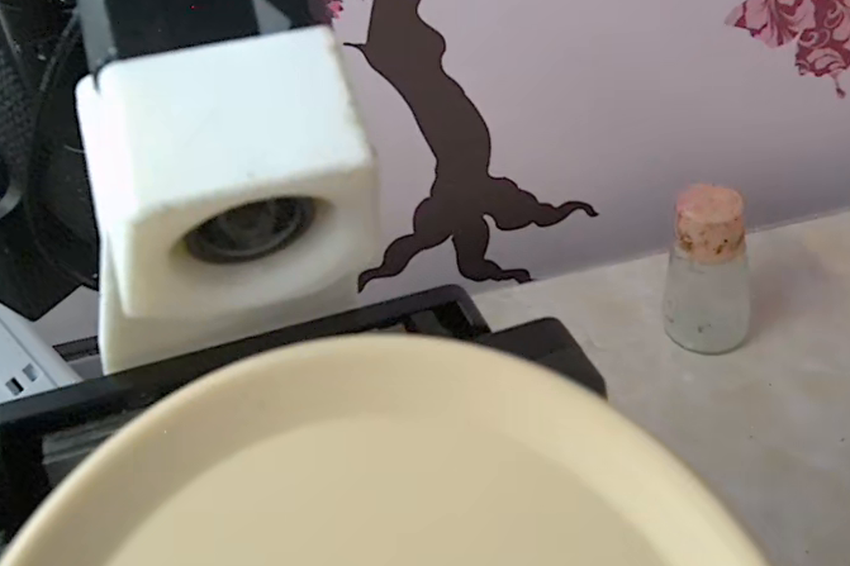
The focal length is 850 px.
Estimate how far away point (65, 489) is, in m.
0.081
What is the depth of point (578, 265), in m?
0.819
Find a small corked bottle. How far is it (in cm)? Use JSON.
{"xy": [708, 299], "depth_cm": 63.0}
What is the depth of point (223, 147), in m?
0.100
